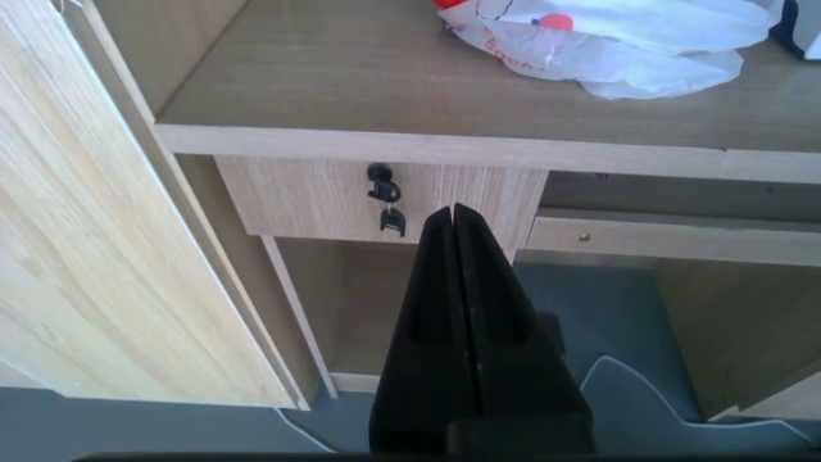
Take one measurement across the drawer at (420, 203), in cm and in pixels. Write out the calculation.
Physical size ≈ 29.0 cm
Edge pixels: (231, 194), (536, 209)
Size in pixels = √((536 − 231)² + (209 − 194)²) = 305 px
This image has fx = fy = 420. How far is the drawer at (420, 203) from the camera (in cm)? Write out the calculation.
Distance from the camera = focal length × physical size ÷ size in pixels = 420 × 29.0 ÷ 305 = 39.9 cm
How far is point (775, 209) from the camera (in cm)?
40.3
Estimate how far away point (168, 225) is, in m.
0.401
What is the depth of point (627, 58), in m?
0.327
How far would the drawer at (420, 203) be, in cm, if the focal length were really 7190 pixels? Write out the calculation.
Distance from the camera = focal length × physical size ÷ size in pixels = 7190 × 29.0 ÷ 305 = 683.6 cm
